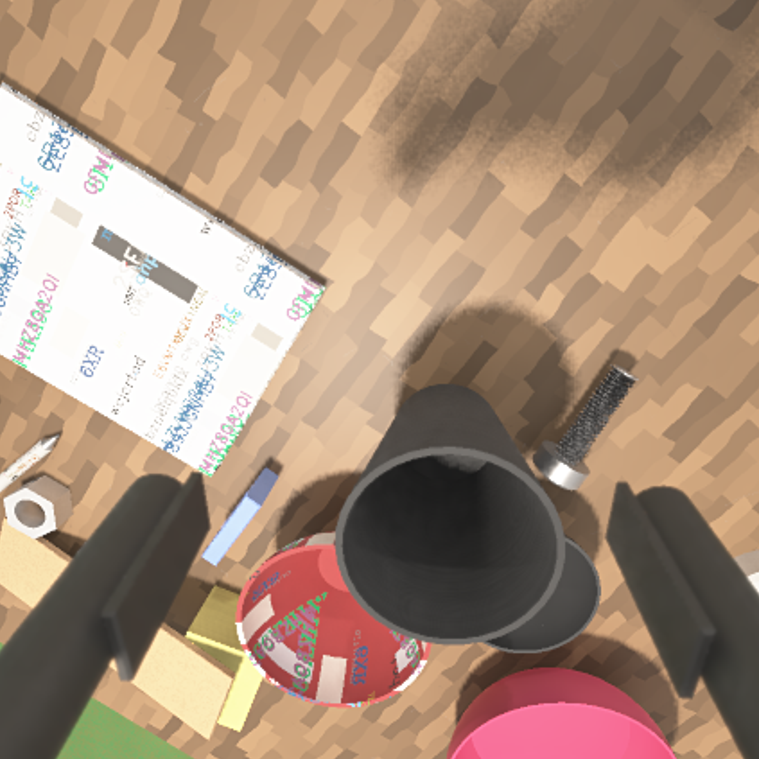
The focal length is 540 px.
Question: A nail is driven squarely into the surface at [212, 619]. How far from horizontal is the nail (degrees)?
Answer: 0

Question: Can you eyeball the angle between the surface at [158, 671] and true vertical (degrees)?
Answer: 74

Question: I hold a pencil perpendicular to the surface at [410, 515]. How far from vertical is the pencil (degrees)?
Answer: 83

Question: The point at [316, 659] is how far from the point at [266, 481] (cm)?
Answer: 11

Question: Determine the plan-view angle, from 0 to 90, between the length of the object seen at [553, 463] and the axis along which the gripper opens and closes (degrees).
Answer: 63

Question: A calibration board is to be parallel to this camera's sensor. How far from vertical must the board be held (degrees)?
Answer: 71

